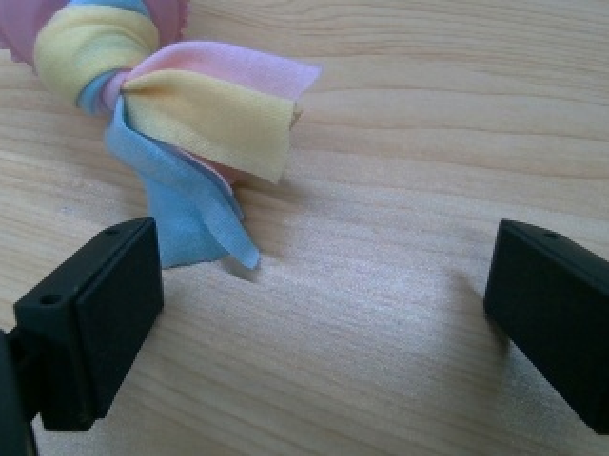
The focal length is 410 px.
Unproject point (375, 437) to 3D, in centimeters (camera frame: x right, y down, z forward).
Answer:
(1.5, 4.5, 8.8)

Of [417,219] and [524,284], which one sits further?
[417,219]

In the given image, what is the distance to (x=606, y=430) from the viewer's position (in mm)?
66

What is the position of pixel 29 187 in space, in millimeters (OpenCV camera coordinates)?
(-77, -11, 113)

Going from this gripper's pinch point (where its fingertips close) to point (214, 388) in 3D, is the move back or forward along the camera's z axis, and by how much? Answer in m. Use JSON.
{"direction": "back", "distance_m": 0.022}

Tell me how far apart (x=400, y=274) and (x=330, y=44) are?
85 mm

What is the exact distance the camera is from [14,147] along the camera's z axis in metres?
0.12

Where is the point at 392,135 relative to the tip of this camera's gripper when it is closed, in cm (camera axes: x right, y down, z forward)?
(2.1, -3.6, 1.2)

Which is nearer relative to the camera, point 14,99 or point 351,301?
point 351,301

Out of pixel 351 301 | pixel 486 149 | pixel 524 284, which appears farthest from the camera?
pixel 486 149

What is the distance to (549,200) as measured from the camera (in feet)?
0.38

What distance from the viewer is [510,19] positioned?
0.495ft

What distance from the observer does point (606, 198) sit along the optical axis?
0.383 feet

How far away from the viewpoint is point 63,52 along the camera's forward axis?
0.270ft

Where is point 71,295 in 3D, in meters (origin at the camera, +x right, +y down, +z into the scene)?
(-0.034, 0.010, 0.059)

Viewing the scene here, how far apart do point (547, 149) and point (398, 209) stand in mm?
51

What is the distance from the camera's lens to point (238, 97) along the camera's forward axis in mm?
85

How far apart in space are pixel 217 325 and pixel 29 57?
0.270 ft

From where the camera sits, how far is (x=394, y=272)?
105 mm

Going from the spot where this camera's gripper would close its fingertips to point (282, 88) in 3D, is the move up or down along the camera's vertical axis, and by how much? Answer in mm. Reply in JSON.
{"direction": "up", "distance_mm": 38}

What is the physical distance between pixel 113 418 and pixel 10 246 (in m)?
0.05

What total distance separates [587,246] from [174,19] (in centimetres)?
12.5

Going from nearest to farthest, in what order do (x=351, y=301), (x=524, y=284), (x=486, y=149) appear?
(x=524, y=284), (x=351, y=301), (x=486, y=149)

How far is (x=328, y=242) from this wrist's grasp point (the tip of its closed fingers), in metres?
0.007

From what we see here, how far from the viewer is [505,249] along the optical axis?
0.09 metres

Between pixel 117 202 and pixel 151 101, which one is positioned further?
pixel 117 202

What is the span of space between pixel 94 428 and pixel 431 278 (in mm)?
84
